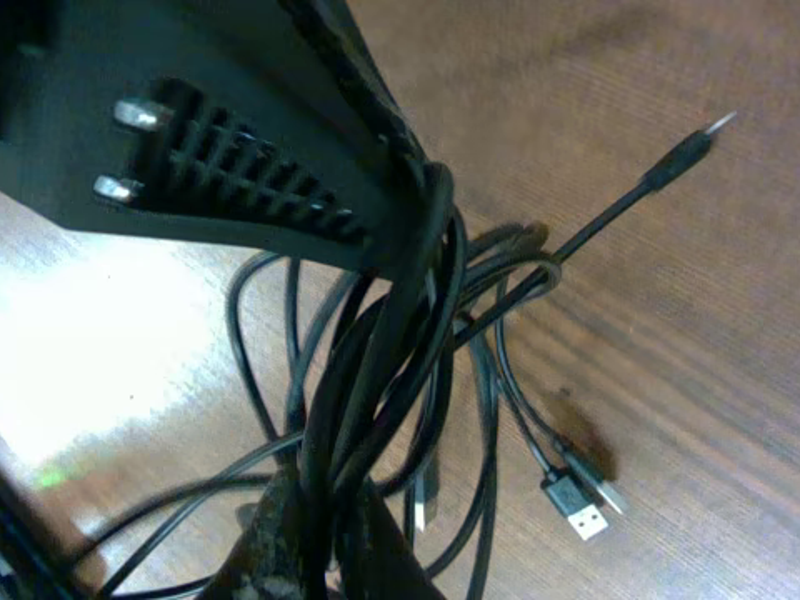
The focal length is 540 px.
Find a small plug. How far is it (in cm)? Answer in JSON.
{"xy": [560, 485], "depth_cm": 22.8}
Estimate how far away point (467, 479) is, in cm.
25.0
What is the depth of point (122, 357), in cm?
35.2
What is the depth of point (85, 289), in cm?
36.4
